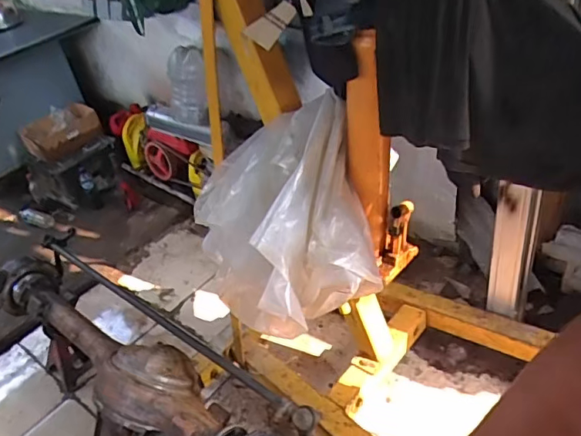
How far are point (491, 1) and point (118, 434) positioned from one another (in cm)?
116.5

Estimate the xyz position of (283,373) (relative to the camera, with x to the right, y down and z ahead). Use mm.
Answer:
(-21, 446, 1496)

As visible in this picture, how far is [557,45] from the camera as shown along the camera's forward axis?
2.212ft

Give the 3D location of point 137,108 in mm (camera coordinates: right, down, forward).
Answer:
(-763, -548, 2601)

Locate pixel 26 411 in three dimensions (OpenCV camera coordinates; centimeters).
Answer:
(-85.6, 62.8, 169.0)

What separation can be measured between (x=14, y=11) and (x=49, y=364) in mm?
1599

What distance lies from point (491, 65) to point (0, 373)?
1.85 metres

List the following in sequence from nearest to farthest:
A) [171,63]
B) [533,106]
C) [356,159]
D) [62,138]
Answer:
[533,106] → [356,159] → [171,63] → [62,138]

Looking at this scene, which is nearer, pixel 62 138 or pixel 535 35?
pixel 535 35

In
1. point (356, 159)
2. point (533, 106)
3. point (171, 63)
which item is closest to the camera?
point (533, 106)

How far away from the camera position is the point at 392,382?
1.59 meters

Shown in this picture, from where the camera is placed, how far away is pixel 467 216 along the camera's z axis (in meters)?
1.84

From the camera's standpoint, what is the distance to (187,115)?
2.00 meters

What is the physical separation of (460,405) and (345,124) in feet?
3.18

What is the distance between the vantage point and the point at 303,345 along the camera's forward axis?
1765mm

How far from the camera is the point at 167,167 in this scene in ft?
7.47

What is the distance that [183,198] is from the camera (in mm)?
2378

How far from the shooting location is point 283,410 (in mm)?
1106

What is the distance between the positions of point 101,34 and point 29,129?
21.91 inches

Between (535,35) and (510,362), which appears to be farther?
(510,362)

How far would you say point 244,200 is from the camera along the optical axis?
100.6 cm

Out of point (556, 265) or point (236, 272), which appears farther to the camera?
point (556, 265)

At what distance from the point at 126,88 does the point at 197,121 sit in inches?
29.82
